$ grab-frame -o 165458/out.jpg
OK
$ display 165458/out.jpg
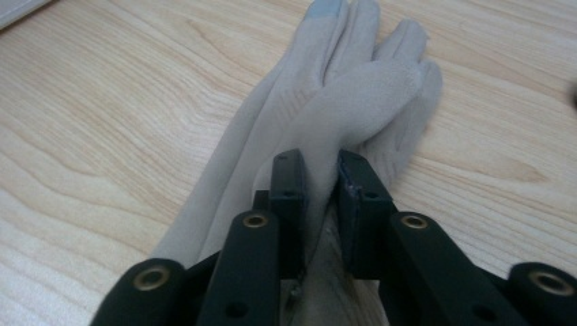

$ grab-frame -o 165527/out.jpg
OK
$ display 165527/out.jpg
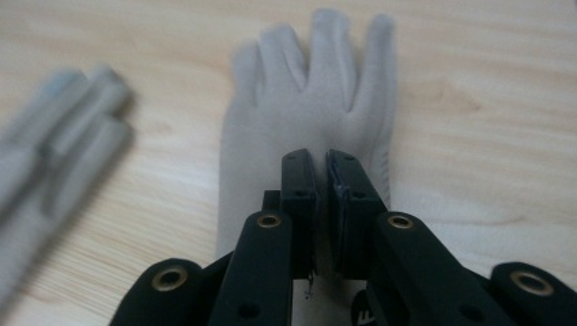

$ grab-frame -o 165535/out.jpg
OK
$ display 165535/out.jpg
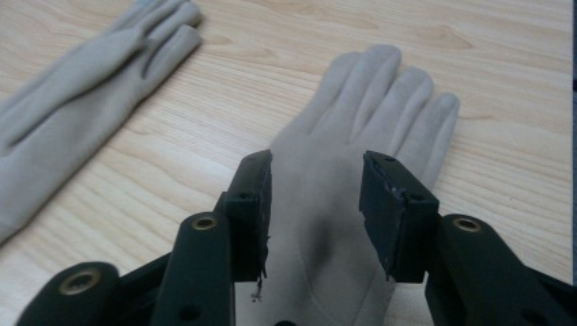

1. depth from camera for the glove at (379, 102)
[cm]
17.9
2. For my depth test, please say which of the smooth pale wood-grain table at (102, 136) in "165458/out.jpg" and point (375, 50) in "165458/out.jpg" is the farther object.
point (375, 50) in "165458/out.jpg"
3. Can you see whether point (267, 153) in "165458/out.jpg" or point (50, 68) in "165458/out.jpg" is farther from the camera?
point (50, 68) in "165458/out.jpg"
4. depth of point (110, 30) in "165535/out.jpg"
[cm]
20.7
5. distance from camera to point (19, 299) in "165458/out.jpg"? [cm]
9.5
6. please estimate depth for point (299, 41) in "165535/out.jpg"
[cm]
21.9
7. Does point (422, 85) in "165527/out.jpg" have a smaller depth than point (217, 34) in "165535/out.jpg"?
yes
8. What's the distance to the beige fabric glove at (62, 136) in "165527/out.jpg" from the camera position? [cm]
15.1
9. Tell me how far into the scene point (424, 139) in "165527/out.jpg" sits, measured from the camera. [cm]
15.7
